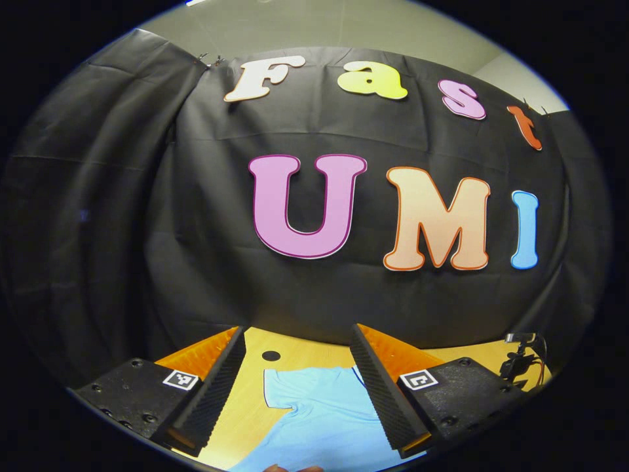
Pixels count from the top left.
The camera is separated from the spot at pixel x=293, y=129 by 53.4 centimetres.
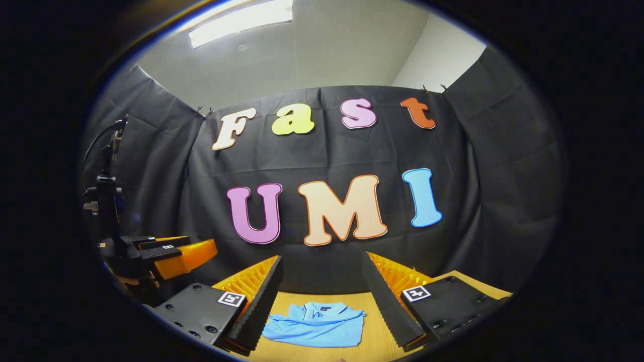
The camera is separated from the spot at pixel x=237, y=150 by 72.4 centimetres.
